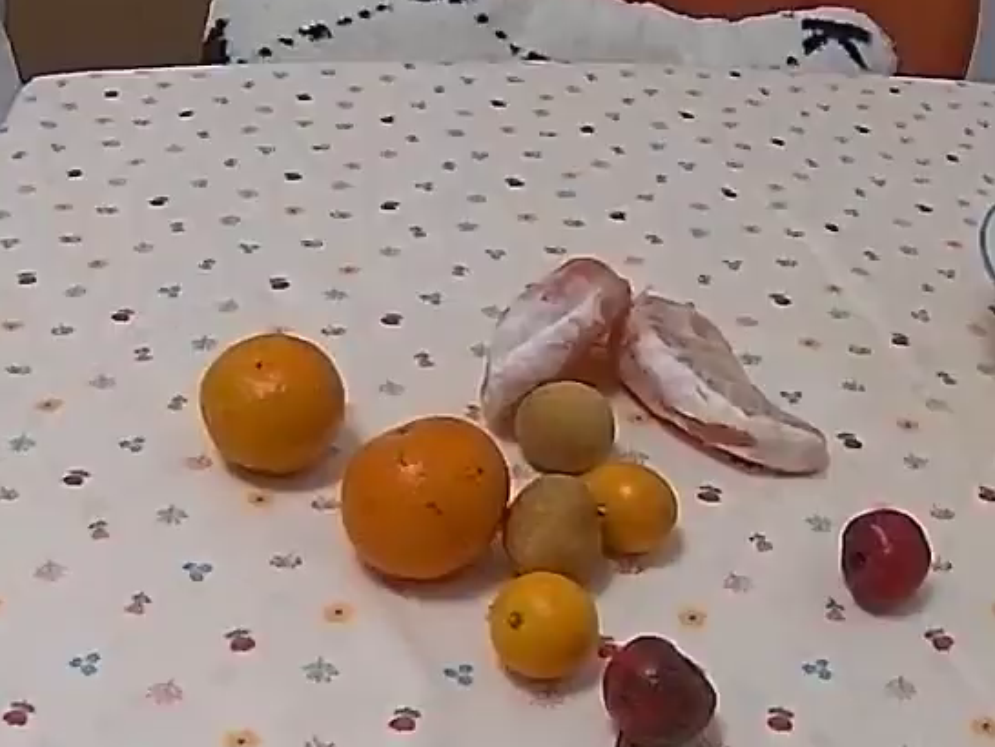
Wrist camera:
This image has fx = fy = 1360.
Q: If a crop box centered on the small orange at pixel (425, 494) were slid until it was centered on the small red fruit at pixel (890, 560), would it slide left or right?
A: Right.
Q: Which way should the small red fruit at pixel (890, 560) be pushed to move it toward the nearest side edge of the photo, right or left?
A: Right.
